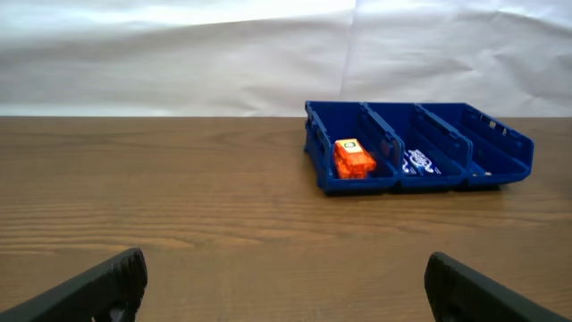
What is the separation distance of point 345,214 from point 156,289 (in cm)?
22.9

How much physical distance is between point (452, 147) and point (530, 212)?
13.3 cm

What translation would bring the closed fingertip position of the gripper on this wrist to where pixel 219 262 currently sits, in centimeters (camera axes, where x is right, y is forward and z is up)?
(-6.2, 20.1, -6.8)

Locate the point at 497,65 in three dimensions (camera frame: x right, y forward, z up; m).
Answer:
(0.466, 0.614, 0.206)

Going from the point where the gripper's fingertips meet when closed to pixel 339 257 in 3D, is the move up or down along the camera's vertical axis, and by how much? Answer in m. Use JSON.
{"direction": "down", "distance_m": 0.066}

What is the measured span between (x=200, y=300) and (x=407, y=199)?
0.297m

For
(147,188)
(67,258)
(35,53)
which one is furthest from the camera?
(35,53)

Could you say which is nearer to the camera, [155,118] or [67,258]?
[67,258]

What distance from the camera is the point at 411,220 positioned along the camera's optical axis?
1.200 ft

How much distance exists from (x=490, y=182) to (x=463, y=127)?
14.0cm

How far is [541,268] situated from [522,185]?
0.185 m

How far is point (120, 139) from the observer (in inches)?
20.03

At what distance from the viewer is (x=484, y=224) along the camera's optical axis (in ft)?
1.196

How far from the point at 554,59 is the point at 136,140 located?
876mm

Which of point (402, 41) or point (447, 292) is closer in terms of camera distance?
point (447, 292)

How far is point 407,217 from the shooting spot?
0.369 meters

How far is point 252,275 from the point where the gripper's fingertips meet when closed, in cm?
20.6

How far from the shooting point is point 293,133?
1.840 feet

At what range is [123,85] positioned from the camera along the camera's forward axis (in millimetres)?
558

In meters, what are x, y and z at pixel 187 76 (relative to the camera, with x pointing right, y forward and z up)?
(-0.179, 0.560, 0.165)

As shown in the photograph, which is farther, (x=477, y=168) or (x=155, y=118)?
(x=155, y=118)

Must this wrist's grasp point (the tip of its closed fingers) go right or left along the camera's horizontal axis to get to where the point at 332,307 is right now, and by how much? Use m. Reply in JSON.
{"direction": "right", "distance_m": 0.048}

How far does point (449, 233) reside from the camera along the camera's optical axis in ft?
1.143

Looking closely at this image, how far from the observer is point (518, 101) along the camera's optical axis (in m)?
0.668

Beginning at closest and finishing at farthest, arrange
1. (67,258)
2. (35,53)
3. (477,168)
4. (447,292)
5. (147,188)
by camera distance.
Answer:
(447,292) < (67,258) < (147,188) < (477,168) < (35,53)

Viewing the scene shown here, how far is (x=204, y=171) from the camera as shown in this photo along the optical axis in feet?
1.437

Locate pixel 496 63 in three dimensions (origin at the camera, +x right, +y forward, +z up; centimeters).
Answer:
(46.2, 61.1, 20.8)
